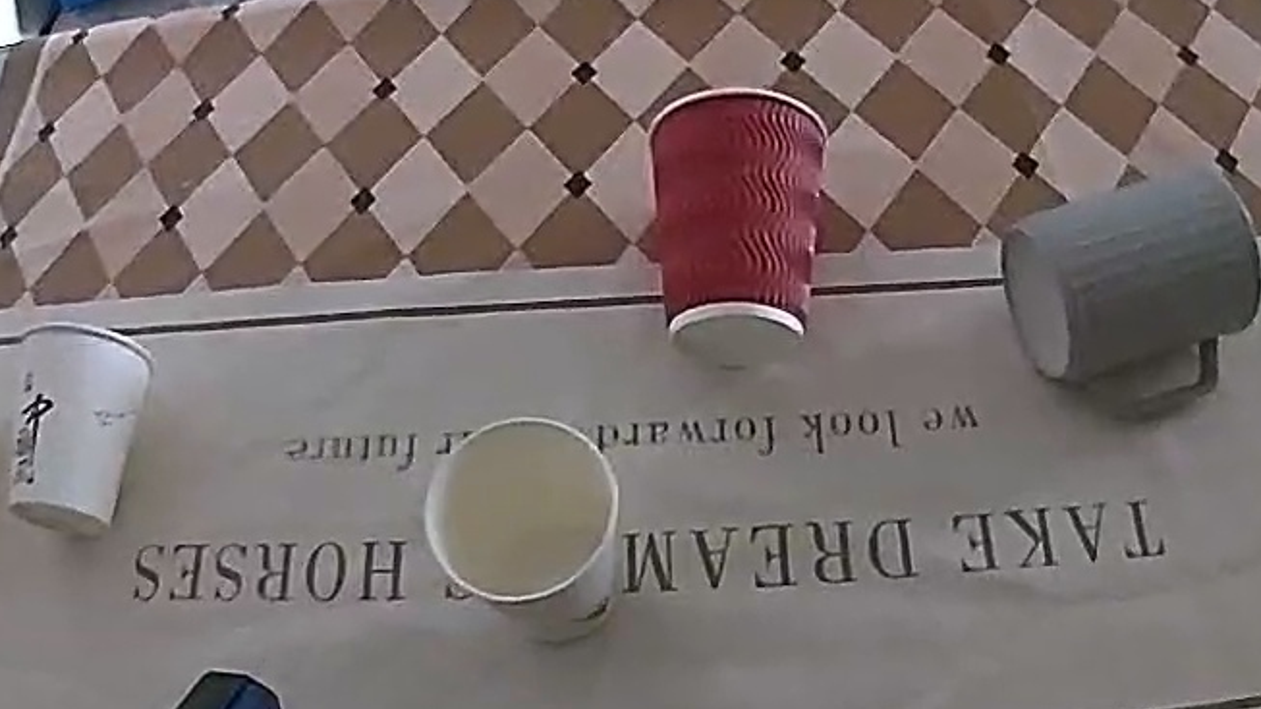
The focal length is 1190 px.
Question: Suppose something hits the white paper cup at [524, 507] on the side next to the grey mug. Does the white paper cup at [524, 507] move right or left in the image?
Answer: left

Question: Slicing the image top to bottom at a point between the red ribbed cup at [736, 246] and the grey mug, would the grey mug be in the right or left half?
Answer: right

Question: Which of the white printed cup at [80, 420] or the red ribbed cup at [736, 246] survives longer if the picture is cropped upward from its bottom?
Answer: the red ribbed cup

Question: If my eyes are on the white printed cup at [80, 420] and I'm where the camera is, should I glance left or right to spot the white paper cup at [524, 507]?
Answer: right

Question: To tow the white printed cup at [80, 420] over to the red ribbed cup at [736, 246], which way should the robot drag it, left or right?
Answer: right

